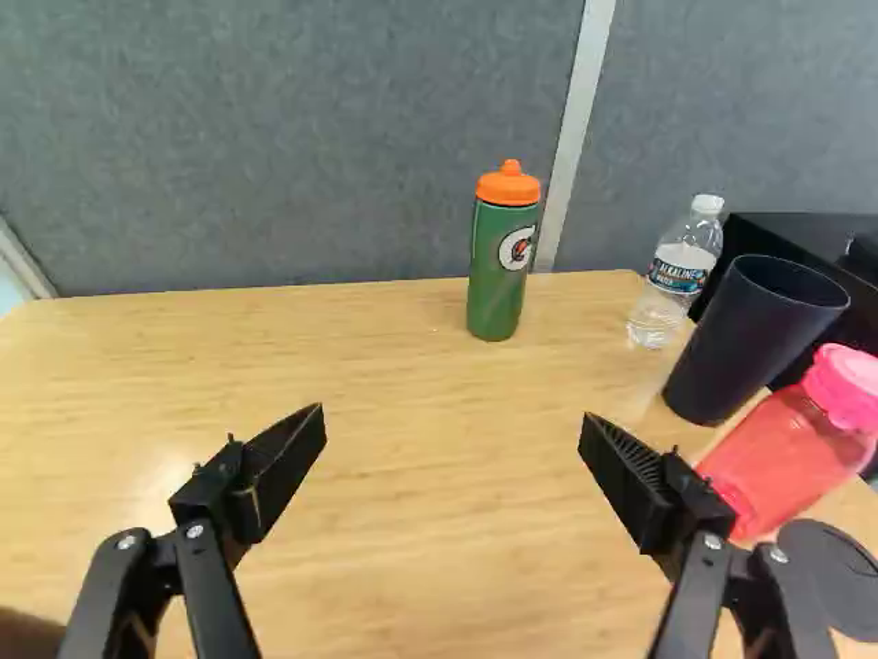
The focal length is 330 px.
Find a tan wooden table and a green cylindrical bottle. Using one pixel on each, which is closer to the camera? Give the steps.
Tan wooden table: pixel (412, 453), depth ≈ 33.0 cm
Green cylindrical bottle: pixel (491, 282), depth ≈ 40.4 cm
Depths: 33.0 < 40.4
Answer: tan wooden table
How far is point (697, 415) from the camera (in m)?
0.358
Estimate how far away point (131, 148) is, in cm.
42.9
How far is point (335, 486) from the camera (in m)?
0.302
